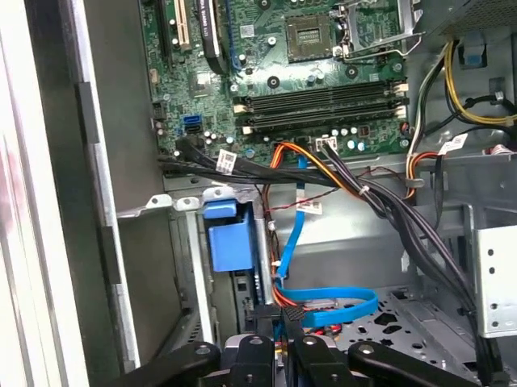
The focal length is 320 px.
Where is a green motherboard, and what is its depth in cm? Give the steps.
Location: (289, 88)
Edges: (150, 82), (403, 82)
Size in the image = 403 - 150 = 253 px
True size: about 24.1 cm
Depth = focal length * true size / size in the image = 320 * 24.1 / 253 = 30.5 cm
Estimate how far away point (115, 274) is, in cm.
17.4
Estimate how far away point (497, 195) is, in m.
0.200
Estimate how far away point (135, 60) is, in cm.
28.6
